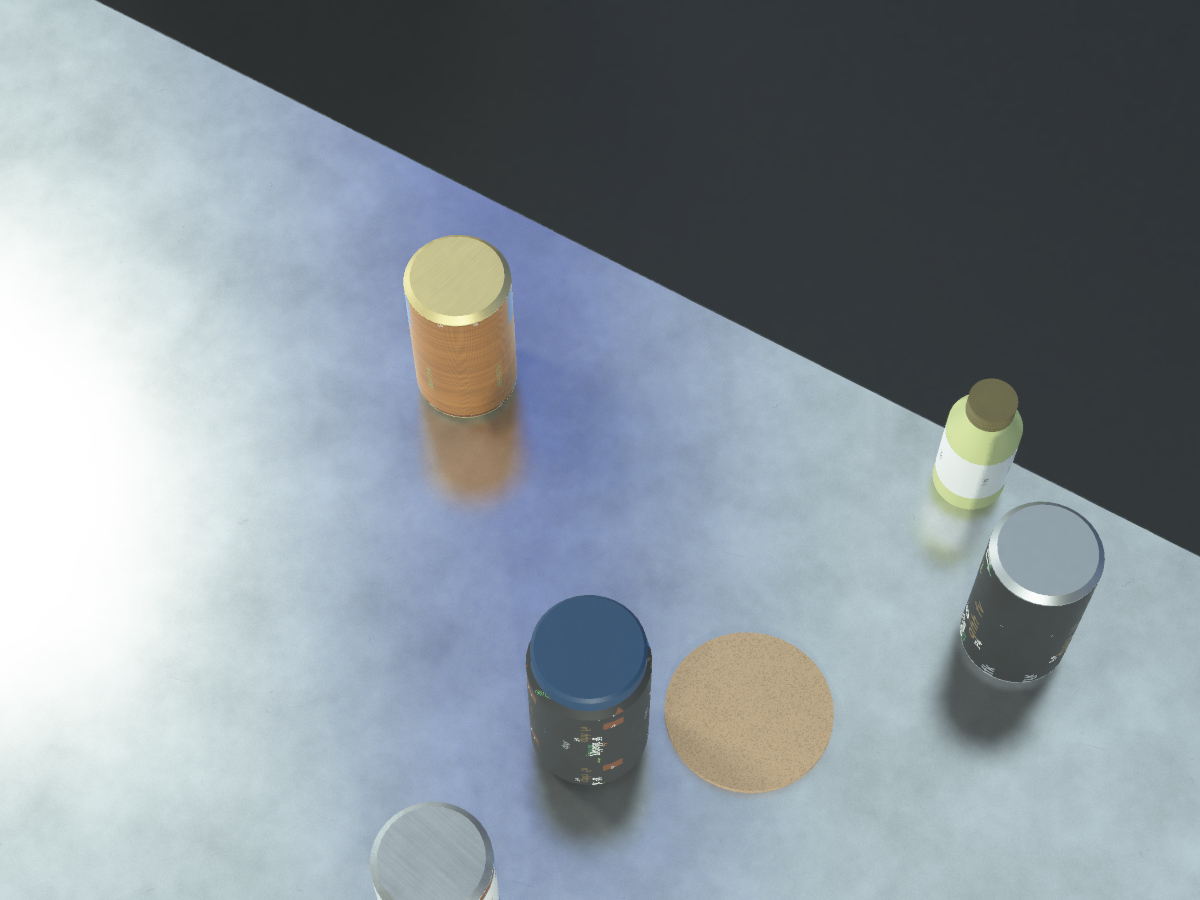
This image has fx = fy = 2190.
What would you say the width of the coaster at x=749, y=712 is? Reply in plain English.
0.1 m, roughly.

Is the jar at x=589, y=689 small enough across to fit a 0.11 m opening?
yep

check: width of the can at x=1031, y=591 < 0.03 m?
nope

